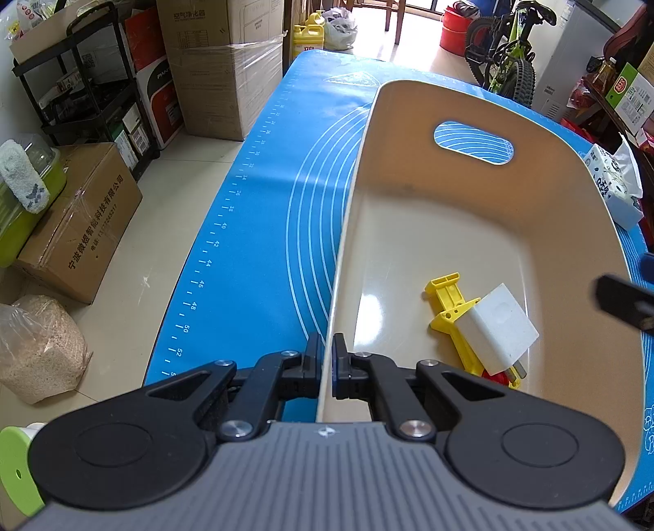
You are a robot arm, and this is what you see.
Prompt: Find the difference in distance from the camera, the point at (133, 278) versus the point at (572, 282). No need to be exact. Use a full sentence.
Response: Along the optical axis, the point at (133, 278) is offset behind the point at (572, 282) by 20 inches.

Prompt: Give the depth of the point at (199, 244) relative to the camera. No need to be exact. Use a full sentence.
Response: From the lens, the point at (199, 244) is about 10 inches away.

Prompt: Along the viewing direction, how far away is the point at (399, 51)? No need to be exact. Use a full sentence.
Response: The depth of the point at (399, 51) is 59 inches.

Prompt: What's the depth of the point at (391, 143) in this frame? No need to be exact. Use a full sentence.
Response: From the viewpoint of this photo, the point at (391, 143) is 10 inches away.

Prompt: I'm trying to figure out if the point at (132, 239) or the point at (433, 208) is closer to the camera. Which? Use a full sentence.
Response: In the depth comparison of the point at (132, 239) and the point at (433, 208), the closer one is the point at (433, 208).

